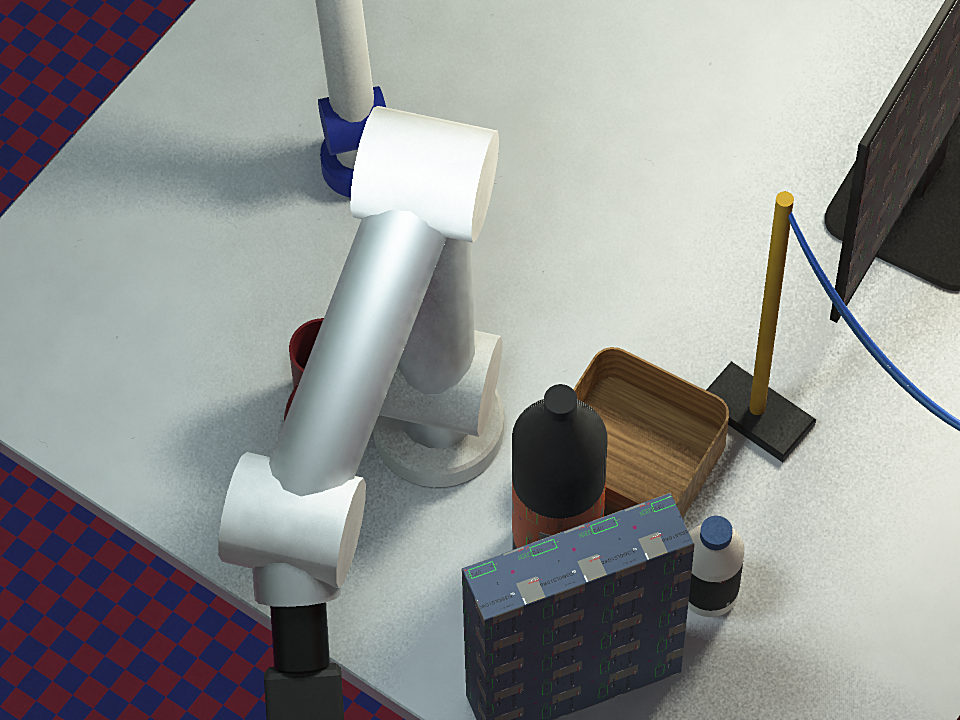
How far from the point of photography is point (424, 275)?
116.07 inches

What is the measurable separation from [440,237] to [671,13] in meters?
0.769

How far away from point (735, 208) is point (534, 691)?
2.029 ft

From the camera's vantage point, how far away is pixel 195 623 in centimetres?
410.1

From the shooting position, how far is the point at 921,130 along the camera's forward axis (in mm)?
3254

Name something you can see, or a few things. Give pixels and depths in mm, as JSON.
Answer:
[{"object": "box", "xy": [578, 615], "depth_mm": 3048}, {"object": "bottle", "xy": [557, 466], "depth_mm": 3095}]

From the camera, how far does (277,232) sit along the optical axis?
350.3 cm

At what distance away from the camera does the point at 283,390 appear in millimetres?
3415

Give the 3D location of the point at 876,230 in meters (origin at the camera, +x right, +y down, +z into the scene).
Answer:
(0.381, -0.125, 3.277)

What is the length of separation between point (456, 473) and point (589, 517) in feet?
0.634

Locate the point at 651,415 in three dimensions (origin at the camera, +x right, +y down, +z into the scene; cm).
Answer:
(17.1, 5.5, 339.4)

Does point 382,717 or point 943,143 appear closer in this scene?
point 943,143

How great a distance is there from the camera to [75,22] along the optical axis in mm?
4517

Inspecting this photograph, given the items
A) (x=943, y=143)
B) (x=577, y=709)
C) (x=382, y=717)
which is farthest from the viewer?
(x=382, y=717)

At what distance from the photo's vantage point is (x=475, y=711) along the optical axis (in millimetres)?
3230

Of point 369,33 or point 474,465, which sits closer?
point 474,465

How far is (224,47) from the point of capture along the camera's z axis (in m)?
3.612

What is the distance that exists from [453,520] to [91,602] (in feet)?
2.952
